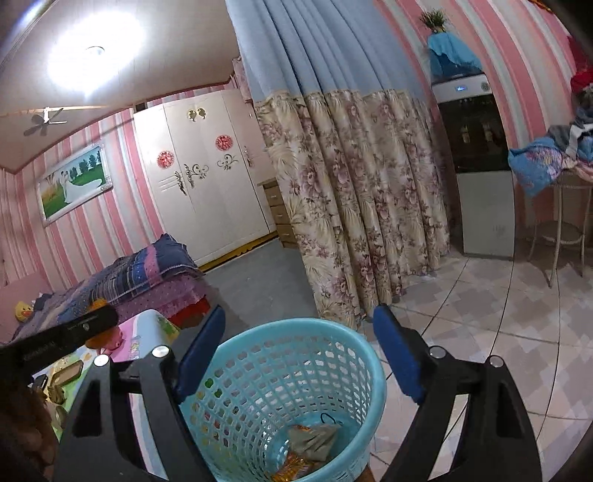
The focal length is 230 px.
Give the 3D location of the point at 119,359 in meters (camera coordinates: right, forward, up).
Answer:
(-0.383, 0.332, -0.250)

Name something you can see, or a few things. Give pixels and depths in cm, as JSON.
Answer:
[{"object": "basket", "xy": [297, 371], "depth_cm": 33.4}]

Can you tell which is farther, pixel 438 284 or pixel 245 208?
pixel 245 208

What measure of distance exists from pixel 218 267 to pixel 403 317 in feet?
7.004

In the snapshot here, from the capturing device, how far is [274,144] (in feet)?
2.263

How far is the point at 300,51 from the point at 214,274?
223.5cm

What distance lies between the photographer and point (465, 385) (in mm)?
54

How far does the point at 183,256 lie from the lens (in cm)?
123.7

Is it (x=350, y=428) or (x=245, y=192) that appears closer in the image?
(x=350, y=428)

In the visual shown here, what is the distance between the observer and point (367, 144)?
2.590ft

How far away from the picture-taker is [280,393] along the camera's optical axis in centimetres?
33.7

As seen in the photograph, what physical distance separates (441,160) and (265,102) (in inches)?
46.48

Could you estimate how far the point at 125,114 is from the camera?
2.229 meters

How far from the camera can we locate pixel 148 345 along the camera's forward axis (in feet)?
1.231

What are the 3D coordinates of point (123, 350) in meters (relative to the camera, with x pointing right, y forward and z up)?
(-0.397, 0.363, -0.245)

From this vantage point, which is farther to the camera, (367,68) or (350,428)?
(367,68)

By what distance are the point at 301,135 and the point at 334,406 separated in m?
0.709

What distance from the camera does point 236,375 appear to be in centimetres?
30.0
